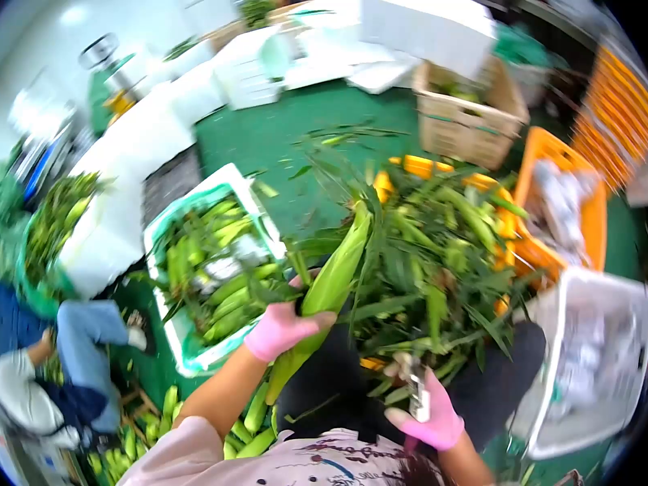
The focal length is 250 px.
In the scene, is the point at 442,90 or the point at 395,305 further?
the point at 442,90

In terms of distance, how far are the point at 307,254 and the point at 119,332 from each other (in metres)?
0.989

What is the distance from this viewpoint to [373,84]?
1.203 metres

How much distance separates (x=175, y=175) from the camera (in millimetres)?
1186

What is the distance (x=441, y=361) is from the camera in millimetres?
475

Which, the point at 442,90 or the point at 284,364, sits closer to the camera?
the point at 284,364

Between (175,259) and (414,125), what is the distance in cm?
135.5

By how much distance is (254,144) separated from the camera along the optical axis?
4.555 feet

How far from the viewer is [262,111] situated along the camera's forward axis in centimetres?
152.6

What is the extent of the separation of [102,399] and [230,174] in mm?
1040

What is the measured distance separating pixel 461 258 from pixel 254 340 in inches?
18.85

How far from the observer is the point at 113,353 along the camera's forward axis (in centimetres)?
90.4

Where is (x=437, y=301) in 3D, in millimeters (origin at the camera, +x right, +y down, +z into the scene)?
(237, 122, 472)

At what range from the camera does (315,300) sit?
33.4 centimetres

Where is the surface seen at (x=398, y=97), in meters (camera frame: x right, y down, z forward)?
(0.501, -0.935, 1.359)

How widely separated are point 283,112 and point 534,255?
1.563 meters

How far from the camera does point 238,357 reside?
319mm

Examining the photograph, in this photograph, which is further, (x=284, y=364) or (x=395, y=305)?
(x=395, y=305)

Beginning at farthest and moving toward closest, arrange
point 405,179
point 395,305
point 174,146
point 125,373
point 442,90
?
point 174,146 > point 442,90 > point 125,373 > point 405,179 > point 395,305

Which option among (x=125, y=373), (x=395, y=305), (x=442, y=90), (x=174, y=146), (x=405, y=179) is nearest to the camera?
(x=395, y=305)

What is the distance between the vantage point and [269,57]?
5.077 feet

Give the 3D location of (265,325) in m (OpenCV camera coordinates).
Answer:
(-0.079, 0.114, 0.324)

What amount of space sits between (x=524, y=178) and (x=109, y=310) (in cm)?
165.8
